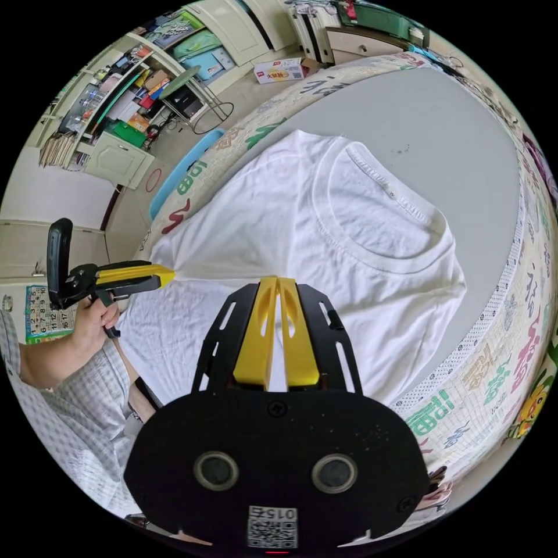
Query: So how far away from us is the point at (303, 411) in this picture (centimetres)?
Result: 4.4 centimetres
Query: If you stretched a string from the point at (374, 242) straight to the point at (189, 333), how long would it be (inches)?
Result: 15.3 inches
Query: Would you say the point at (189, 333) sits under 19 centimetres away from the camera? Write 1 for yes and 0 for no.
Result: 0
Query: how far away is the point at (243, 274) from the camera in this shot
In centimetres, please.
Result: 27.3 centimetres
